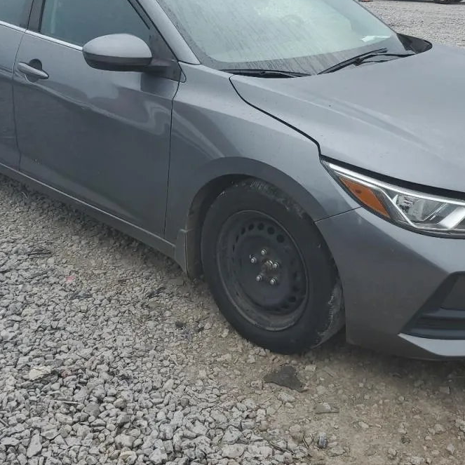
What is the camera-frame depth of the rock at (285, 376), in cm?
276.6
